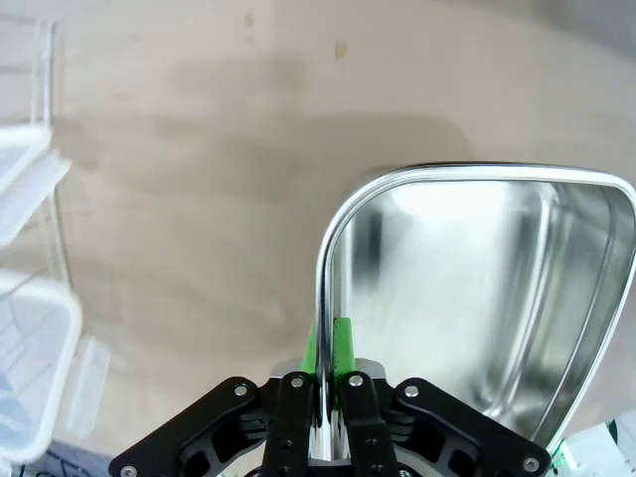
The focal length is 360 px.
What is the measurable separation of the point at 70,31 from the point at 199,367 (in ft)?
0.928

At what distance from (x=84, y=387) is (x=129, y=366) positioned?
0.352 feet

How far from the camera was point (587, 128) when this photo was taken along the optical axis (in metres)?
0.215

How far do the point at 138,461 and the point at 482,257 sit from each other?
0.725 ft

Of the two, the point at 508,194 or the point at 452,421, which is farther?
the point at 508,194

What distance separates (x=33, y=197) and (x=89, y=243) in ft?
0.395

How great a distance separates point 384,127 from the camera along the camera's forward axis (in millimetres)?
215

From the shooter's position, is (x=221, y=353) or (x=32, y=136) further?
(x=221, y=353)

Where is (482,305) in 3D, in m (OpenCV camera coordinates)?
(0.118, 0.046, 0.236)

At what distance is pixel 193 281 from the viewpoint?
0.249 meters

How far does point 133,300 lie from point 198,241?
0.078 m

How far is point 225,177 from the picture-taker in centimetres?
22.4

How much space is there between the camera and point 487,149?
221 millimetres

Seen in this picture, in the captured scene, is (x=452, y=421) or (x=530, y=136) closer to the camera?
(x=452, y=421)

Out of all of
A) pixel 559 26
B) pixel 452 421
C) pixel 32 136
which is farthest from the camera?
pixel 559 26

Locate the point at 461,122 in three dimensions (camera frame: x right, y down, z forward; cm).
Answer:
(9.5, -7.7, 21.5)

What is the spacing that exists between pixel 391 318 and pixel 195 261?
14.0 cm

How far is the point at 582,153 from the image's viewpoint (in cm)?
22.2

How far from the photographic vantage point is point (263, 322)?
26.2 centimetres

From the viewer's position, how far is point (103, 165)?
0.217 meters

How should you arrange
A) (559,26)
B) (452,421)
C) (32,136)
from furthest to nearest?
(559,26) > (32,136) > (452,421)

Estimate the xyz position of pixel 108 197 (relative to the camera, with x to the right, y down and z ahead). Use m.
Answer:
(-0.147, -0.031, 0.225)

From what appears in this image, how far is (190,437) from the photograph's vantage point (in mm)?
81
